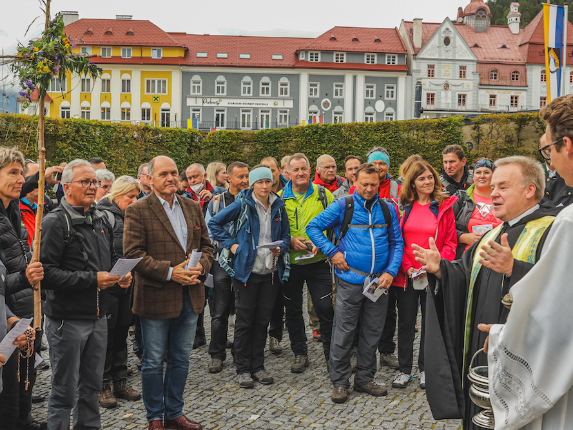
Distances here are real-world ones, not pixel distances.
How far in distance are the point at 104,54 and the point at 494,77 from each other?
4277 centimetres

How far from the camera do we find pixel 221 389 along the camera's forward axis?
18.8 feet

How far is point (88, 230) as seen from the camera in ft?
14.1

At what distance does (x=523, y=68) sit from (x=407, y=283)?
63.5 m

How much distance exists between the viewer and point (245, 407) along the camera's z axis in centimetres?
525

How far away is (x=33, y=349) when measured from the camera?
12.5 feet

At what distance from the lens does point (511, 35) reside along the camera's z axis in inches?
2576

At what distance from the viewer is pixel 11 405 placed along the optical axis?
4151mm

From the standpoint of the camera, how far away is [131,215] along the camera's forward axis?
15.2 feet

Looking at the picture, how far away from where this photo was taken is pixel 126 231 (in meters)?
4.63

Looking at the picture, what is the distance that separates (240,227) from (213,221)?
13.3 inches

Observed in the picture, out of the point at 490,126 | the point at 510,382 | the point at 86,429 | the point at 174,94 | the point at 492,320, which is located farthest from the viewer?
the point at 174,94

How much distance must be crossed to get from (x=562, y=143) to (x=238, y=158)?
944 inches

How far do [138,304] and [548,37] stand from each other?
11.2 metres

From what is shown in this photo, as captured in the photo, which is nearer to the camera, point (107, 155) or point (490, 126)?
point (490, 126)

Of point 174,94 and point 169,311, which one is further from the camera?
point 174,94

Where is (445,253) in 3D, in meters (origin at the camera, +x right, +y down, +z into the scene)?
(1.65, 0.40, 5.60)

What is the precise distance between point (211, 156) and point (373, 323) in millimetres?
21000

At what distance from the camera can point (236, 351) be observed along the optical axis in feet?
19.6

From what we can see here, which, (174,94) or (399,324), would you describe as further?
(174,94)

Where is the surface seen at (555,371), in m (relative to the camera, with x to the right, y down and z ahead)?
(0.98, 0.57, 1.98)

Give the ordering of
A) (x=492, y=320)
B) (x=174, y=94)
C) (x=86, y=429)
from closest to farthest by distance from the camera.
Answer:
(x=492, y=320), (x=86, y=429), (x=174, y=94)

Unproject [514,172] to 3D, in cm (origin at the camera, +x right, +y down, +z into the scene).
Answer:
(147, -27, 349)
